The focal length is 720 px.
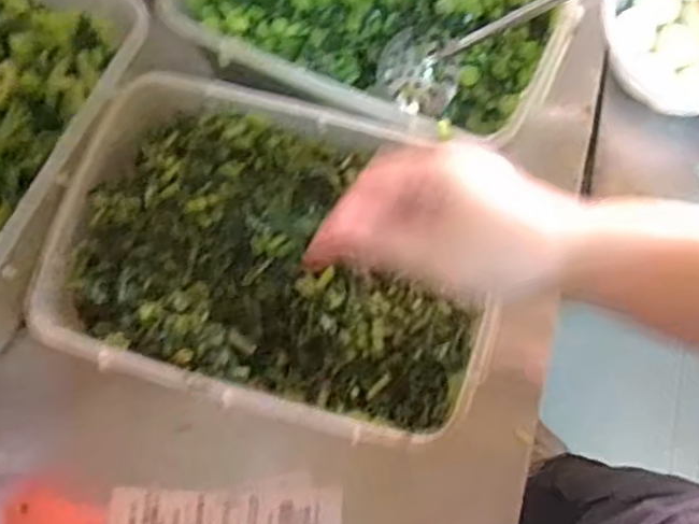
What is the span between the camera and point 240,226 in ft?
1.721

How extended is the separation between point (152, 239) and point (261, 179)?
8.7cm

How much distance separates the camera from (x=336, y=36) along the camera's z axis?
56.9 centimetres

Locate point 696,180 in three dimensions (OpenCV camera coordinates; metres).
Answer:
(0.309, -0.072, 0.612)

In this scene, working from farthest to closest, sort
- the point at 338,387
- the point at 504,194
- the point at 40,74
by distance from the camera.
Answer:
the point at 40,74 > the point at 338,387 > the point at 504,194

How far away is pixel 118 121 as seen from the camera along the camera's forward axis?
0.522m

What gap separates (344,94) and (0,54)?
0.300 meters

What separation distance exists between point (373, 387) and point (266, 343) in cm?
8.3

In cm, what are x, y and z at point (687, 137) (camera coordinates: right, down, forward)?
(30.3, -11.1, 61.4)

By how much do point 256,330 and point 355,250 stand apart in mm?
209

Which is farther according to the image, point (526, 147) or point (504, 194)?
point (526, 147)

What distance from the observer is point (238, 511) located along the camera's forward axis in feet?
1.777

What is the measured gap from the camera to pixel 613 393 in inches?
48.21

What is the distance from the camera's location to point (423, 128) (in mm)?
507

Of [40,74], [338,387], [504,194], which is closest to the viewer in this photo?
[504,194]

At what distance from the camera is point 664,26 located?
61.7 centimetres

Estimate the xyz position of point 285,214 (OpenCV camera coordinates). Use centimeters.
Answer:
(-4.6, -3.5, 52.5)

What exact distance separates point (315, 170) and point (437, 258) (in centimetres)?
20.3

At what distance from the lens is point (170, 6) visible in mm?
540

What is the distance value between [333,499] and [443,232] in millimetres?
280

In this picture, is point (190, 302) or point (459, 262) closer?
point (459, 262)

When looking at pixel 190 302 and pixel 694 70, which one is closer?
pixel 190 302

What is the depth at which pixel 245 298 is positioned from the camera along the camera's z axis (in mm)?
528
